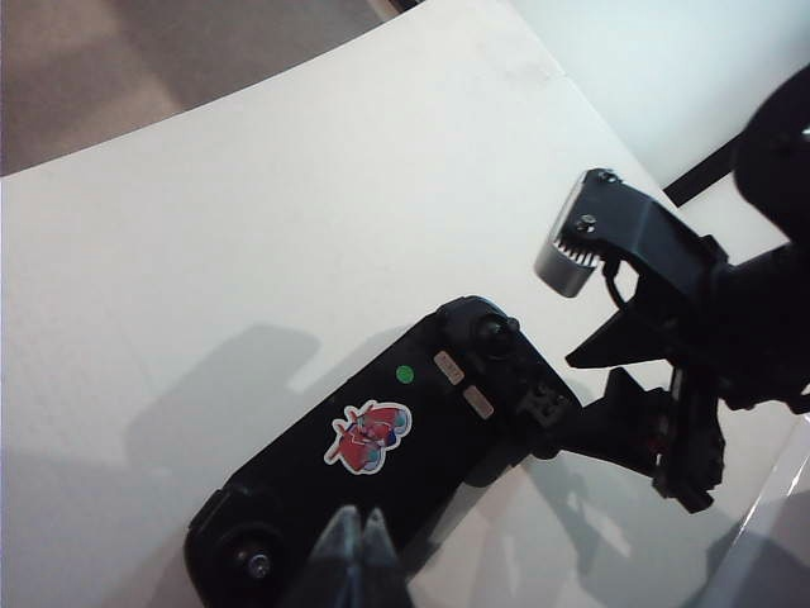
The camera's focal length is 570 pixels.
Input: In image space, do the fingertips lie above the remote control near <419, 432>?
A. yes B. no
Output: B
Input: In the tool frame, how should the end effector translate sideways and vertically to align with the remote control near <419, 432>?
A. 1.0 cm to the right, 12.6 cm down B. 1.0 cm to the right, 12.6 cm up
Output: A
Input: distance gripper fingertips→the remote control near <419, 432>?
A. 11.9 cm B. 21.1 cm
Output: B
